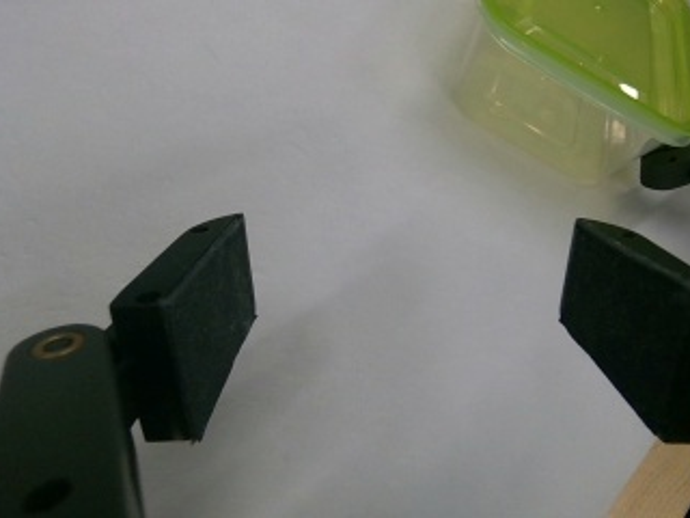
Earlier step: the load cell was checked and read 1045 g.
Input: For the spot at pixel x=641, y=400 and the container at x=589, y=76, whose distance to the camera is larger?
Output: The container at x=589, y=76
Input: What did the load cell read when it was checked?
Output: 1045 g
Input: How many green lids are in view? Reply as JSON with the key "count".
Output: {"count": 1}
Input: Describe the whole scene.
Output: Two dark gripper fingers reach in from the left and right over a plain, pale grey-white surface. A clear plastic container with a green lid sits at the top right, with a small dark object beside it. A bit of light wood shows in the bottom right corner.
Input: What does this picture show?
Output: It shows an open black gripper above a pale surface, with a clear plastic container with a green lid near the top right corner.
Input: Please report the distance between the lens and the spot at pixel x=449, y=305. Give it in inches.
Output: About 6.4 inches
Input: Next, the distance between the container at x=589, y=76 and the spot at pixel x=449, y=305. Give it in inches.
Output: About 4.0 inches
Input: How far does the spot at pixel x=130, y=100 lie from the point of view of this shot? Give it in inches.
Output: About 6.5 inches
